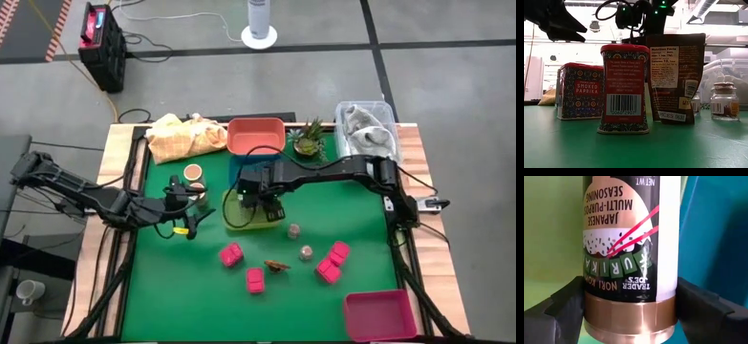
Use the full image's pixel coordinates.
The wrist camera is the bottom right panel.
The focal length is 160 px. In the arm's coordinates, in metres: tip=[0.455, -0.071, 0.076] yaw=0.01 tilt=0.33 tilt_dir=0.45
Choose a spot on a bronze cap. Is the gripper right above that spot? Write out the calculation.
Bronze cap: pixel (626, 317)
Where the gripper would land: (629, 283)
Offset right in the picture ≈ -0.014 m
Offset up in the picture ≈ -0.005 m
Picture right, in the arm's axes = (cos(yaw), sin(yaw)) = (cos(0.01), sin(0.01)) = (1.000, 0.010)
Picture up, in the arm's axes = (-sin(yaw), cos(yaw)) = (-0.010, 1.000)
Move = offset right × picture right + offset up × picture up = -0.014 × (1.000, 0.010) + (-0.005) × (-0.010, 1.000) = (-0.014, -0.005) m
Goal = tip + move = (0.455, -0.071) + (-0.014, -0.005) = (0.441, -0.076) m
Length of the move = √((-0.014)² + (-0.005)²) = 0.015 m
Lined up (within 0.02 m)? 0.015 < 0.02, so yes
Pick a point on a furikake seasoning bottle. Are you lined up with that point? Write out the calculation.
Furikake seasoning bottle: pixel (629, 230)
Where the gripper would land: (629, 283)
Offset right in the picture ≈ -0.010 m
Offset up in the picture ≈ 0.037 m
Picture right, in the arm's axes = (cos(yaw), sin(yaw)) = (cos(0.01), sin(0.01)) = (1.000, 0.010)
Picture up, in the arm's axes = (-sin(yaw), cos(yaw)) = (-0.010, 1.000)
Move = offset right × picture right + offset up × picture up = -0.010 × (1.000, 0.010) + 0.037 × (-0.010, 1.000) = (-0.010, 0.037) m
Goal = tip + move = (0.455, -0.071) + (-0.010, 0.037) = (0.445, -0.034) m
Length of the move = √((-0.010)² + 0.037²) = 0.038 m
Lined up (within 0.02 m)? 0.038 ≥ 0.02, so no
